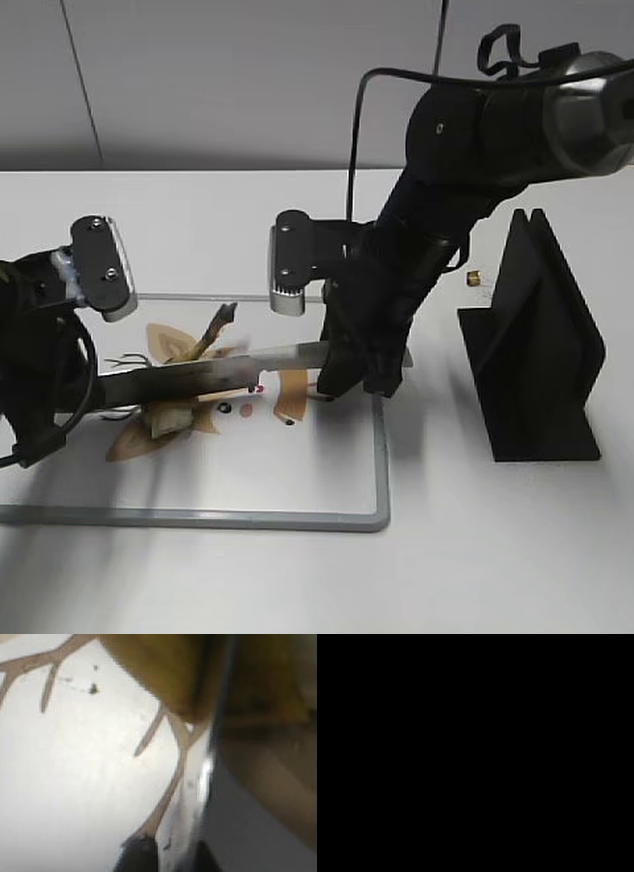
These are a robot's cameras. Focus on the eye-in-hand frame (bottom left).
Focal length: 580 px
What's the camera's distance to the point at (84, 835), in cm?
Around 13.7cm.

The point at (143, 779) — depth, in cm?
Around 13.3cm.

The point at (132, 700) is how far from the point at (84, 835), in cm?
Around 3.4cm.

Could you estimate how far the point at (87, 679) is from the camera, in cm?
Around 13.2cm.

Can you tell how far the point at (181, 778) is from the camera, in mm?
Around 132mm.

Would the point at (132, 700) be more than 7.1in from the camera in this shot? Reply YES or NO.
NO.

